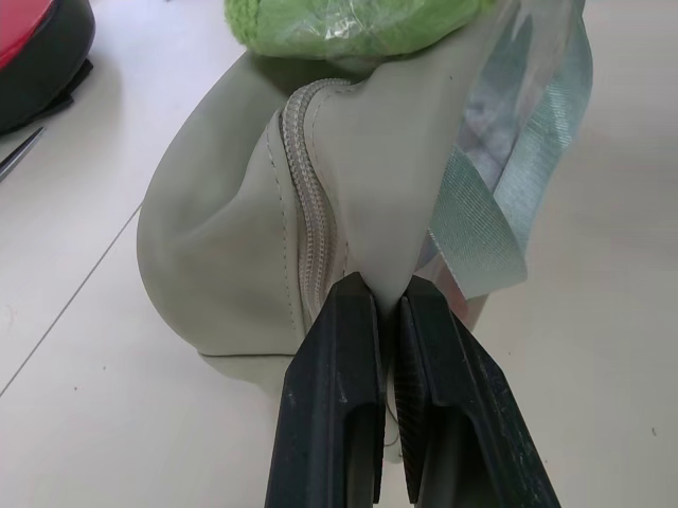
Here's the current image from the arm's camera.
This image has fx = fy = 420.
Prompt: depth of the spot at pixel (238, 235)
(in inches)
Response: 4.2 in.

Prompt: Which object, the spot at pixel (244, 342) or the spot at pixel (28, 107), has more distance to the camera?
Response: The spot at pixel (28, 107).

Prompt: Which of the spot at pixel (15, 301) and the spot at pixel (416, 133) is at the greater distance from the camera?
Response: The spot at pixel (15, 301).

